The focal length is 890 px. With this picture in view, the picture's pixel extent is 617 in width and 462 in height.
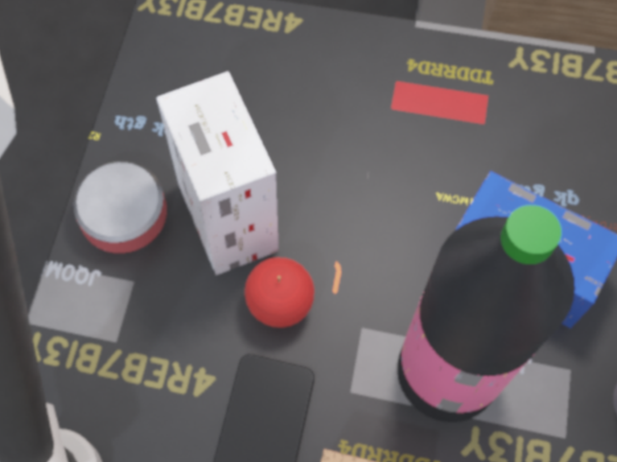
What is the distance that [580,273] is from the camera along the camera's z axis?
764 millimetres

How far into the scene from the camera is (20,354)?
42.6 cm

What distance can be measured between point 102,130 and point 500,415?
0.467 m

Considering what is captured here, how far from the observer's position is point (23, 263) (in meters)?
1.742

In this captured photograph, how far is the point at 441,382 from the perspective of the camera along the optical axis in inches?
26.88

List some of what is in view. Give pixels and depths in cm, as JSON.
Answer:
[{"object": "phone", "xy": [259, 442], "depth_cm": 76.2}, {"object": "bottle", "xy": [485, 312], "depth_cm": 55.7}, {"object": "box", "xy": [222, 172], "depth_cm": 69.2}, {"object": "can", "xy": [120, 206], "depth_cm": 81.9}]

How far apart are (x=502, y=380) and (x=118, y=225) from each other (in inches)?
14.43

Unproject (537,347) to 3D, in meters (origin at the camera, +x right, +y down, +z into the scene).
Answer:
(0.147, 0.076, 0.596)

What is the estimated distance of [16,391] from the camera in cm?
46.0

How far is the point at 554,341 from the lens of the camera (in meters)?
0.812

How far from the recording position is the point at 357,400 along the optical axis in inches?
30.96

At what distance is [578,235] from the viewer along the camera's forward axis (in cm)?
77.8

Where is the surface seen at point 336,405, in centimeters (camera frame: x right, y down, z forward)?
(2.3, 15.2, 78.4)
